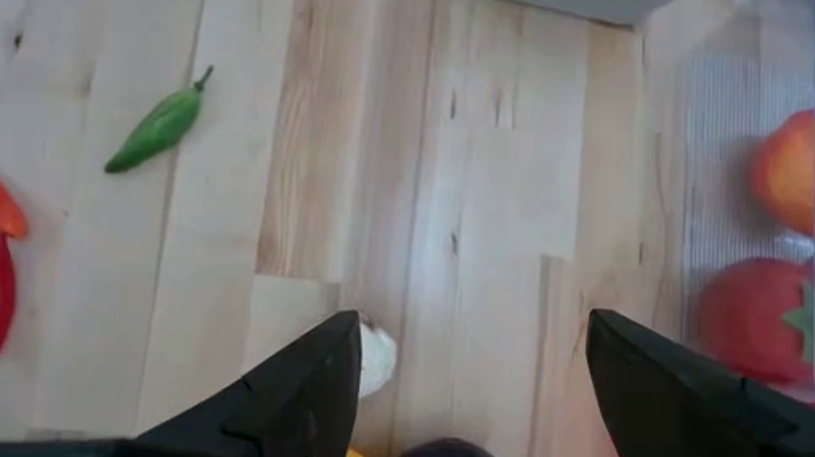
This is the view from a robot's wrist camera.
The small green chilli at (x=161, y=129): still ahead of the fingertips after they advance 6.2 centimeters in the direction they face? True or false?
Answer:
true
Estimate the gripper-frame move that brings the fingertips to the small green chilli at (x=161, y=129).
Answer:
13.6 centimeters left, 2.0 centimeters up, 15.4 centimeters forward
